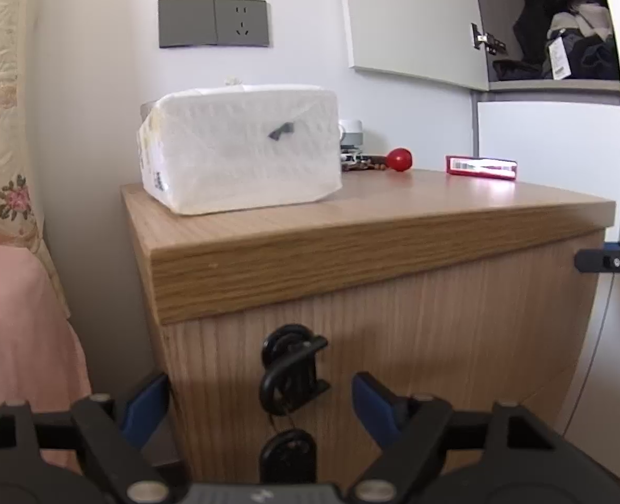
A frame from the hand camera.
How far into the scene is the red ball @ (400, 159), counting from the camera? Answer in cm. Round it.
45

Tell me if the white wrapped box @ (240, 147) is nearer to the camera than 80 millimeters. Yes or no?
No

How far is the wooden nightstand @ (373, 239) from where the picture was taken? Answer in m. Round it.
0.15

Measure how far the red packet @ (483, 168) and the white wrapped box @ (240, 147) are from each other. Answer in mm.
330

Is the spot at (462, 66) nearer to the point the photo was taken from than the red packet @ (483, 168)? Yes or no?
No

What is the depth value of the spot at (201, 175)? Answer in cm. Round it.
17

